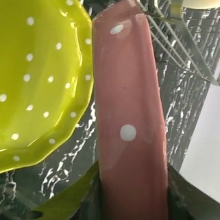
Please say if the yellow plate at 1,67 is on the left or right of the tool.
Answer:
left
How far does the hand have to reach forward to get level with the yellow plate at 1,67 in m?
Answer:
0.113
